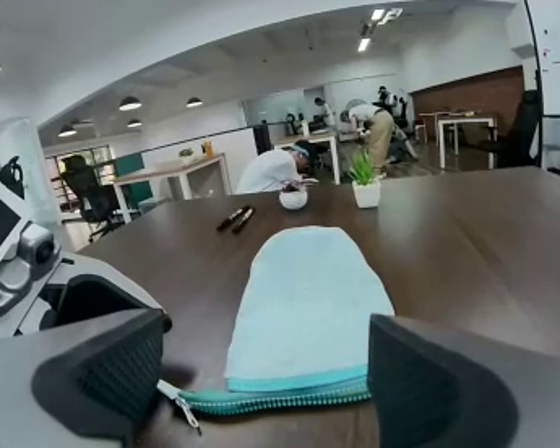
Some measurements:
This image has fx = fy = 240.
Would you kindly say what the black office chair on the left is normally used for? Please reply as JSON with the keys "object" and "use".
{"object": "black office chair", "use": "sitting on"}
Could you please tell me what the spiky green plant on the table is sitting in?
A small white pot
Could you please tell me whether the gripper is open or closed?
The gripper is open.
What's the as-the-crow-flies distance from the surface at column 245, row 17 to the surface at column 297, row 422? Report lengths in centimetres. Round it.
320cm
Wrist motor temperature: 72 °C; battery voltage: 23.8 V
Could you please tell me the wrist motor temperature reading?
The wrist motor temperature is 72 °C.
